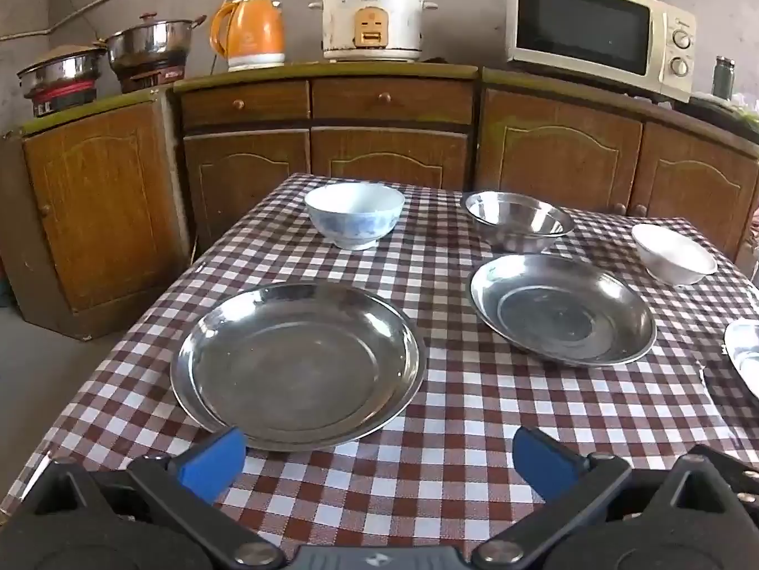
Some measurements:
closest between the steel bowl at (507, 211) and the rice cooker: steel bowl
object width the white bowl at (352, 214) (inches): 4.3
